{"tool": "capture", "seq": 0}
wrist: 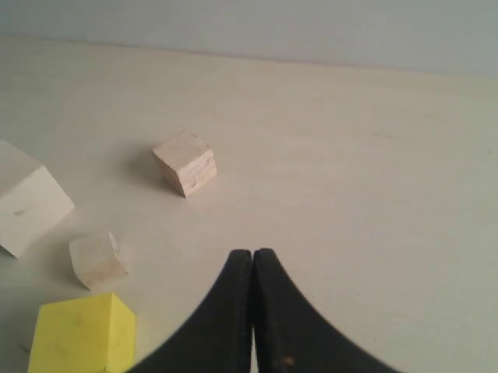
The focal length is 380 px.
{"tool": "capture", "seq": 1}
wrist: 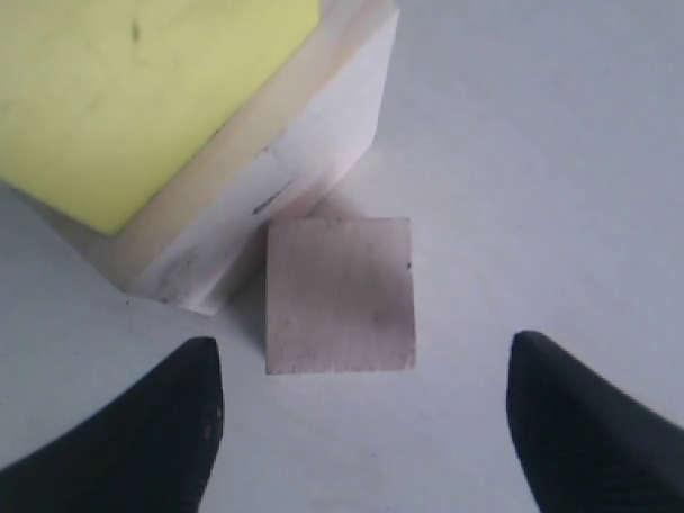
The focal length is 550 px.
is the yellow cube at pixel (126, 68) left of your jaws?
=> Yes.
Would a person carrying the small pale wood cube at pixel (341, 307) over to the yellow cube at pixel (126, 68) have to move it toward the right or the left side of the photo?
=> left
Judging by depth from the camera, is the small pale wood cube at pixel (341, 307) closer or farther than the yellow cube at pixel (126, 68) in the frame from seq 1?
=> farther
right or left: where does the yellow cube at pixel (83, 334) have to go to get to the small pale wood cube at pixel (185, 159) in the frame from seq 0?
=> right
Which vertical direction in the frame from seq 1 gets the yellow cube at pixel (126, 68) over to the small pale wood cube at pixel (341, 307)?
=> down
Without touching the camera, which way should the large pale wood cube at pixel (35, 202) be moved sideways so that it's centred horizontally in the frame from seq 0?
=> right
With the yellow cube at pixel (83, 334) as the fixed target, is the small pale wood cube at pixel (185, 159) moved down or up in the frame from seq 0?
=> down
